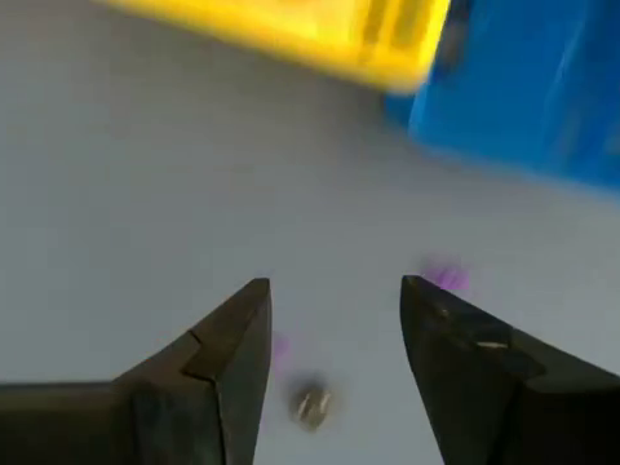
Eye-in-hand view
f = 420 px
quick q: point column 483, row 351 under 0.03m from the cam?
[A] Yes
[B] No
[B]
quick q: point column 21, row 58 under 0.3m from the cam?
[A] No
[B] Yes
[B]
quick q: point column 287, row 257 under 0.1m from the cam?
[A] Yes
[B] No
[B]
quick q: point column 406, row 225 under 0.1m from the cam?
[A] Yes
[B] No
[B]
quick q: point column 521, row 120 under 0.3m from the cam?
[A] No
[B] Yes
[B]
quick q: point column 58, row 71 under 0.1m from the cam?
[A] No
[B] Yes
[A]
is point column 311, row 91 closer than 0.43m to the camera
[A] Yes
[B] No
[A]
